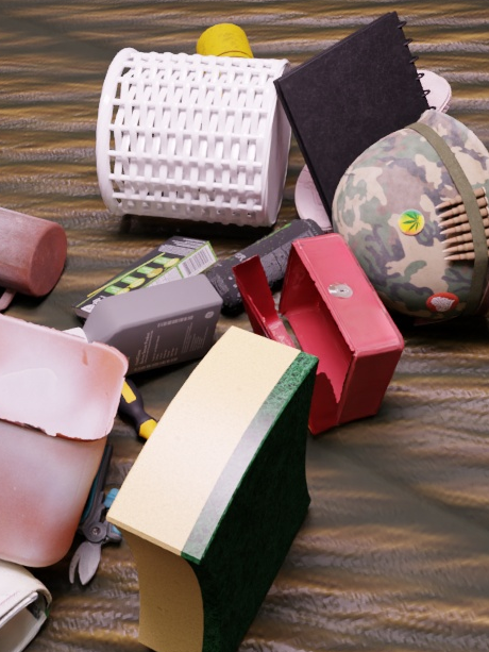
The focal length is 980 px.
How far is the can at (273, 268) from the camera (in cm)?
106.9
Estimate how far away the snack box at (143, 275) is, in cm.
107.0
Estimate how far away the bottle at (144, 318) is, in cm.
99.0
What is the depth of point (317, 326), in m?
0.901
